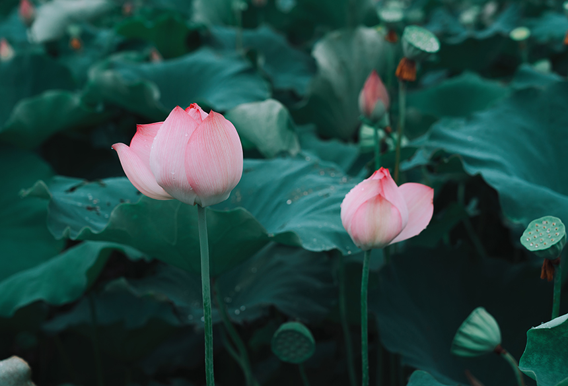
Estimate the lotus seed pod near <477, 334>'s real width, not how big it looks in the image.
~2.8 inches.
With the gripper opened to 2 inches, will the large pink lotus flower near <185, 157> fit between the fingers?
No.
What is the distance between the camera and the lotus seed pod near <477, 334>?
~38.0 inches.
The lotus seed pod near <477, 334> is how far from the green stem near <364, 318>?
~7.1 inches.
